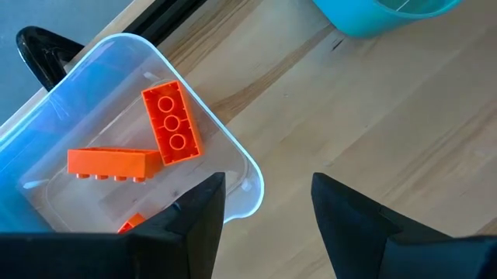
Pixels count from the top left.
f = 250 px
### Reading the picture like a line of English text, which of the orange block at (x=101, y=162) or the orange rectangular plastic brick at (x=176, y=134) would you reach first?
the orange block

### To place a cup beside the orange block at (x=101, y=162) on the side away from the orange rectangular plastic brick at (x=176, y=134), should it go right or left of the orange block at (x=101, y=162) in the image?
left

